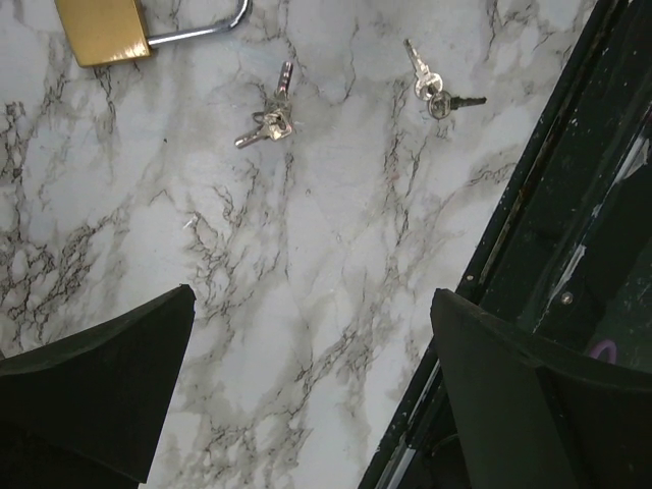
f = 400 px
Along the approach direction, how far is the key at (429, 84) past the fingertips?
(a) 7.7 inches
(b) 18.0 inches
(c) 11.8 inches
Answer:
a
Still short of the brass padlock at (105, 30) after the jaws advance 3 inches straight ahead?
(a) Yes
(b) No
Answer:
a
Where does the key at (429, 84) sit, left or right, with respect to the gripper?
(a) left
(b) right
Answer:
b
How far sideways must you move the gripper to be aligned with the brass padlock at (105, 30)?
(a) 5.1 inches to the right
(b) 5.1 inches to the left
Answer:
b
